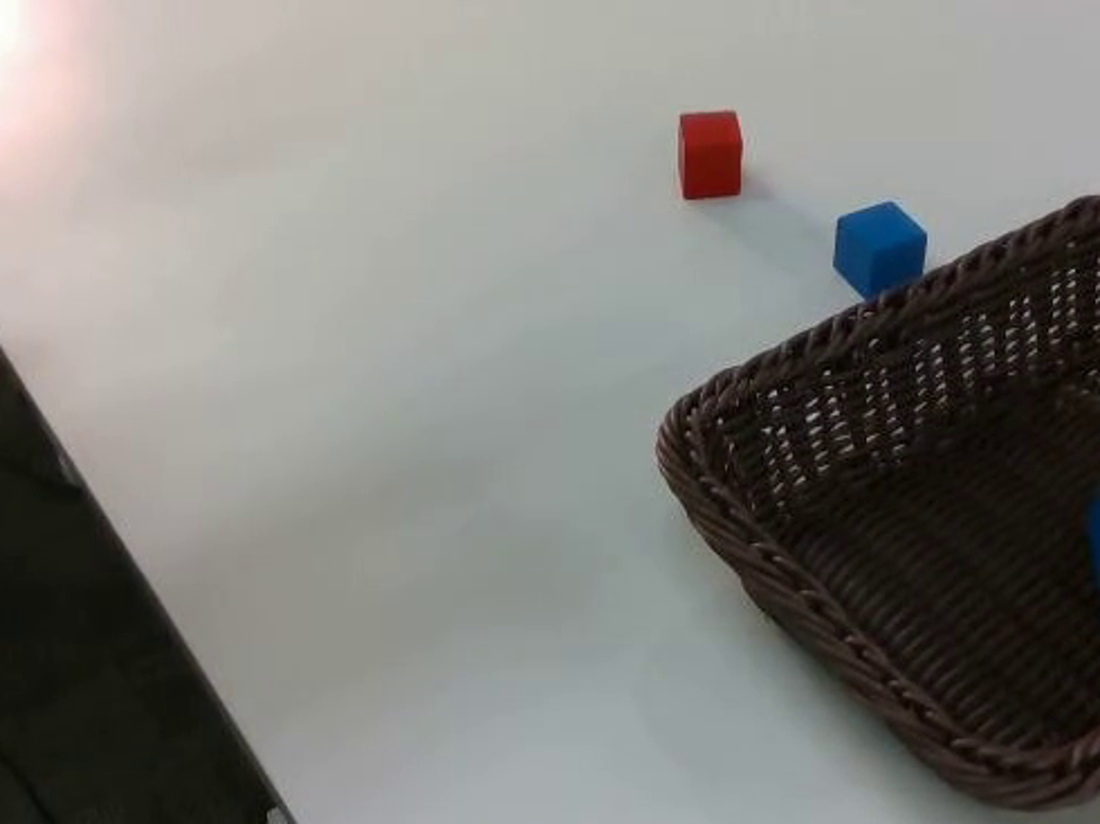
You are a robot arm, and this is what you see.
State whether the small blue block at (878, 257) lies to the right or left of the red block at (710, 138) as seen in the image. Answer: right
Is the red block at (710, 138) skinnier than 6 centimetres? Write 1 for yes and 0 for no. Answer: 1
